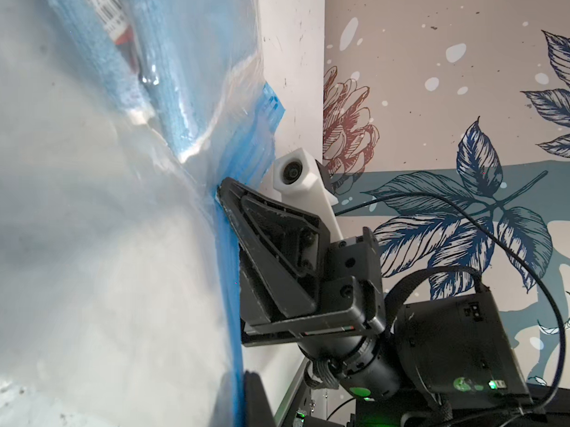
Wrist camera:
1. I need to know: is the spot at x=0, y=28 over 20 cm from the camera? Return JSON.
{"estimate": false}
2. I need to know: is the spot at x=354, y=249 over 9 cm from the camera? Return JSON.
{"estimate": true}
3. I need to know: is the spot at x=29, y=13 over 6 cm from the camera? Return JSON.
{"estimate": true}
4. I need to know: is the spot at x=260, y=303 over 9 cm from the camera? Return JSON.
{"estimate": true}
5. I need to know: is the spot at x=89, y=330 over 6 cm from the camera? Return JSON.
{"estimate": true}
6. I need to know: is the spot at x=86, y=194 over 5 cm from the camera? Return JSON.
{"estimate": true}
